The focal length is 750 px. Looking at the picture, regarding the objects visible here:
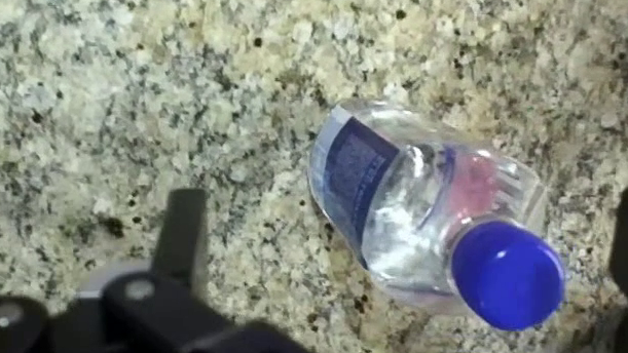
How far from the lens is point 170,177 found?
38.3cm

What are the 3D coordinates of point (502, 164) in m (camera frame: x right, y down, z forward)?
(0.066, -0.004, 0.271)

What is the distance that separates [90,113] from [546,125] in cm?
24.1

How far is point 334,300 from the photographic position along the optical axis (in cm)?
41.7

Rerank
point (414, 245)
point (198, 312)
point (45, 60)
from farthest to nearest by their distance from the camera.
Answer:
point (45, 60), point (414, 245), point (198, 312)

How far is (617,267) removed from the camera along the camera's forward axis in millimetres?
166

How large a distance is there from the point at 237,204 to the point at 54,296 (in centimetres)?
10.6

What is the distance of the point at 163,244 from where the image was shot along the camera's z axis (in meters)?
0.132

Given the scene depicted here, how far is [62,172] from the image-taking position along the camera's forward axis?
37.2cm

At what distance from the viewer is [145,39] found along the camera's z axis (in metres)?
0.364

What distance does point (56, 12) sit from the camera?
353mm

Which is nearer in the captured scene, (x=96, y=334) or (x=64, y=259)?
(x=96, y=334)

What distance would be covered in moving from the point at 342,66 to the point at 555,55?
0.116 metres

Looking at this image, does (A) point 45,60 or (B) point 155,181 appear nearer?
(A) point 45,60

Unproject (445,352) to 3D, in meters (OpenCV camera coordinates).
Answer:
(0.074, 0.100, 0.437)

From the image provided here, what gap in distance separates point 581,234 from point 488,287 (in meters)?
0.228

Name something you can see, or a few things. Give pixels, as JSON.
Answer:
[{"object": "water bottle", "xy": [430, 213]}]

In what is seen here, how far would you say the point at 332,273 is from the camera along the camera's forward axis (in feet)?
1.354
